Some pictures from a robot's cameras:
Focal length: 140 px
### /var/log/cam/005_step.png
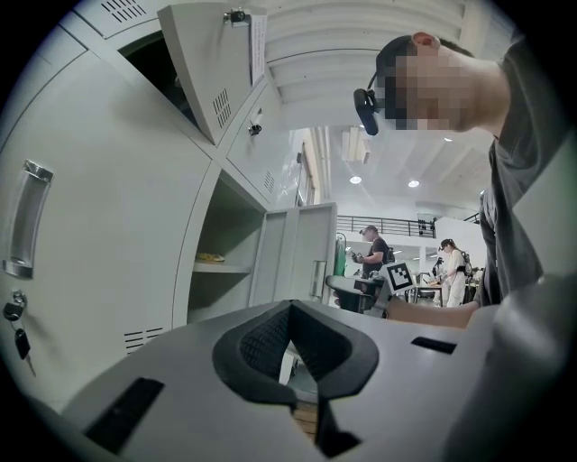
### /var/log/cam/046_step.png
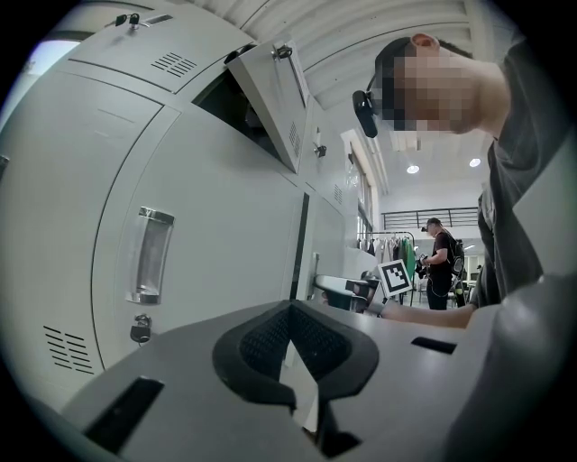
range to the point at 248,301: 20.4 centimeters.
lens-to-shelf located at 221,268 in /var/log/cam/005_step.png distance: 34.2 centimeters.
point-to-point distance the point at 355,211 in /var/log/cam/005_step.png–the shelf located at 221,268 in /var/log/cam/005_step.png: 653.1 centimeters.
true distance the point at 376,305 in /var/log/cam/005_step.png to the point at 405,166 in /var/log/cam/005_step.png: 580.7 centimeters.
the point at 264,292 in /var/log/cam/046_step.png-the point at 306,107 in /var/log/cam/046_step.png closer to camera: The point at 264,292 in /var/log/cam/046_step.png.
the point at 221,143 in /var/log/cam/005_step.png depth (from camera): 25.1 centimeters.
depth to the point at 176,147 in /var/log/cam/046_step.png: 13.2 centimeters.
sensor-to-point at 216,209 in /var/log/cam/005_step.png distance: 59.2 centimeters.
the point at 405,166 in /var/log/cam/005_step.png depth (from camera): 366.1 centimeters.
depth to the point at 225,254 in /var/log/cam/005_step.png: 55.2 centimeters.
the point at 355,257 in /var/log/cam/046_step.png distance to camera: 47.5 centimeters.
